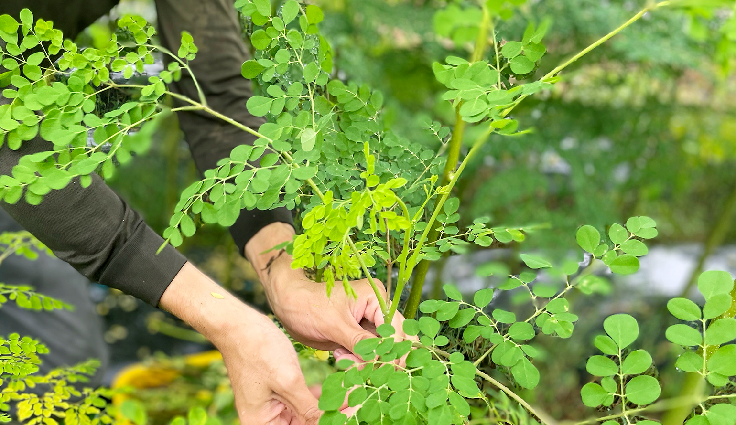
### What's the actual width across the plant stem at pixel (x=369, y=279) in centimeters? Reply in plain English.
0.6 cm wide.

